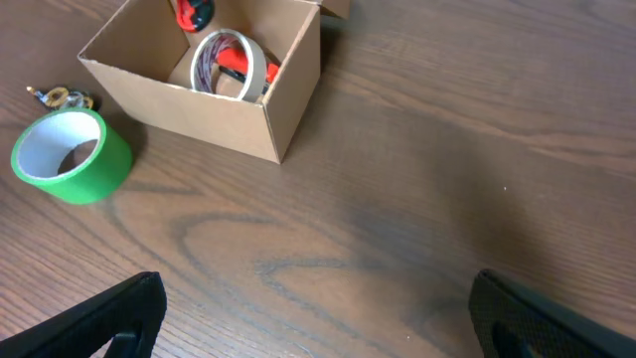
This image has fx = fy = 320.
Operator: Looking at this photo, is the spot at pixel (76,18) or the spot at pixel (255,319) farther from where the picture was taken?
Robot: The spot at pixel (76,18).
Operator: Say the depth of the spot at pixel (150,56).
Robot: ~37 centimetres.
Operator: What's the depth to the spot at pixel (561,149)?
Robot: ~35 centimetres.
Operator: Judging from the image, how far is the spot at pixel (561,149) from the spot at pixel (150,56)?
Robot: ~47 centimetres.
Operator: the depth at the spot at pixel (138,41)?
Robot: ~35 centimetres.
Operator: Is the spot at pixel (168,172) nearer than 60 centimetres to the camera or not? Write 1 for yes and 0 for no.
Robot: 1
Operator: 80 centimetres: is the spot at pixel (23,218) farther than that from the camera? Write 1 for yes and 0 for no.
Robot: 0
